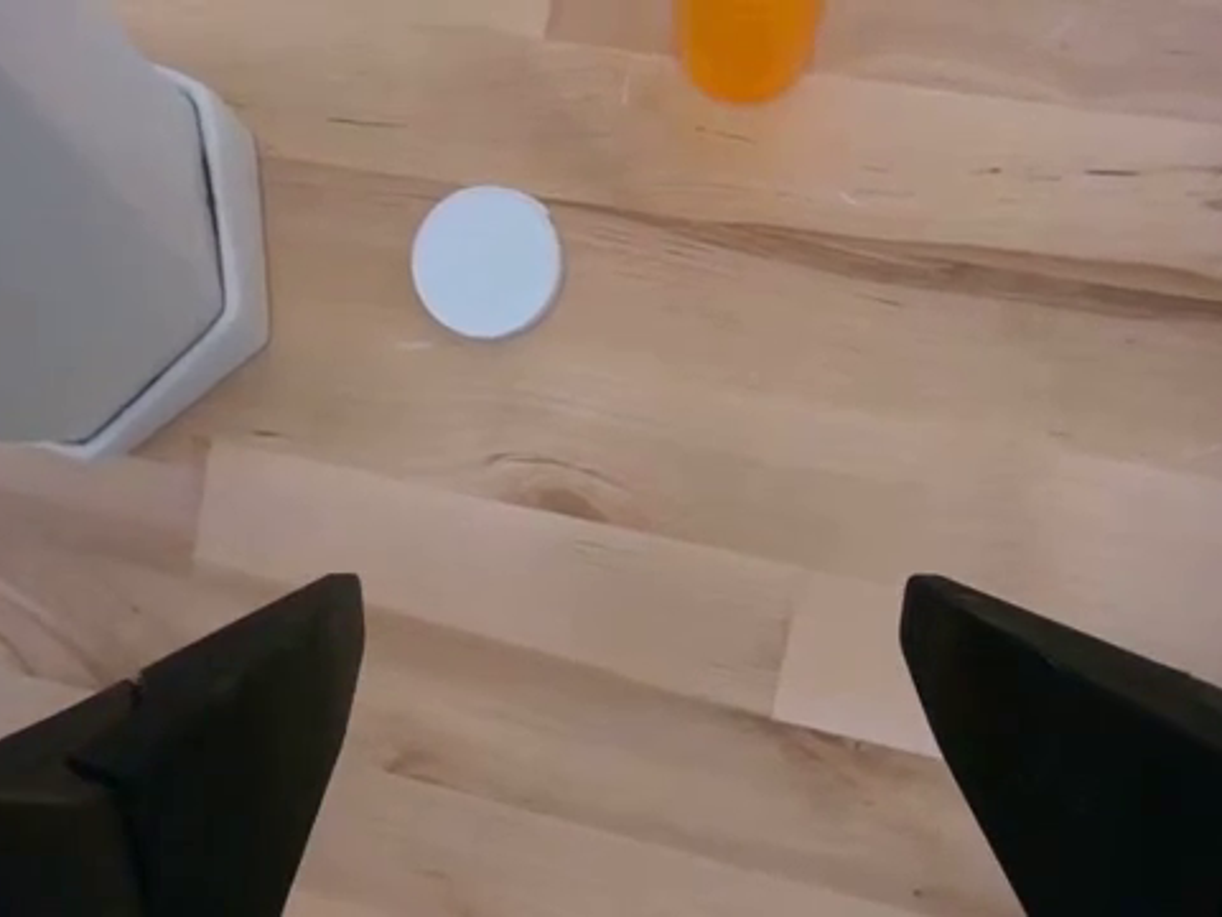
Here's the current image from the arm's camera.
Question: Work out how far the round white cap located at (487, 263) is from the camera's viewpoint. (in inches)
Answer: Around 9.8 inches.

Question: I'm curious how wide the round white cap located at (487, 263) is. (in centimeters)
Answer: About 4.5 centimeters, judging by the image.

